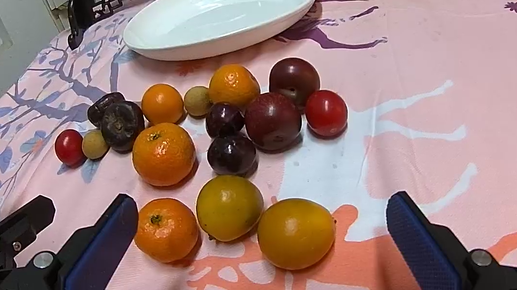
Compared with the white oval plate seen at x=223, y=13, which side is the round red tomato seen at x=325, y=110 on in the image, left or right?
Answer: Right
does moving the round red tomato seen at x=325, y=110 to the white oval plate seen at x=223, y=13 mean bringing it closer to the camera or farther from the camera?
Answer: Farther
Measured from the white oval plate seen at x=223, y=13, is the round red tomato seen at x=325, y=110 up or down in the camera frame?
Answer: Down
